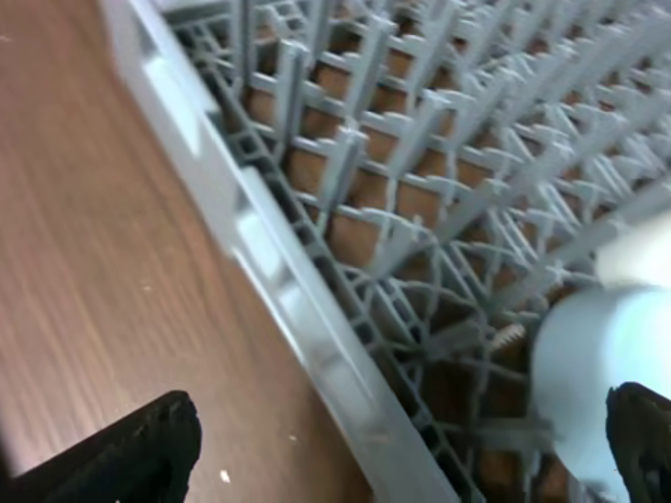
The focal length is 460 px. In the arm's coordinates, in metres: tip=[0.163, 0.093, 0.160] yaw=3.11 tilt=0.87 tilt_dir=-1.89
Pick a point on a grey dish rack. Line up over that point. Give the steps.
Grey dish rack: at (565, 118)
Where the gripper would land: (294, 421)
Gap right in the image ≈ 0.186 m
Gap up in the image ≈ 0.224 m
Image right, in the arm's axes = (cos(yaw), sin(yaw)) = (cos(3.11), sin(3.11)) = (-1.000, 0.032)
Image up, in the arm's axes = (-sin(yaw), cos(yaw)) = (-0.032, -1.000)
Move = gap right * image right + gap up * image up = 0.186 * (-1.000, 0.032) + 0.224 * (-0.032, -1.000) = (-0.193, -0.218) m
New position = tip + move = (0.163, 0.093) + (-0.193, -0.218) = (-0.030, -0.125) m
Distance to move = sqrt((-0.193)^2 + (-0.218)^2) = 0.291 m
Lined up to begin with (within 0.02 m)? 0.291 >= 0.02, so no
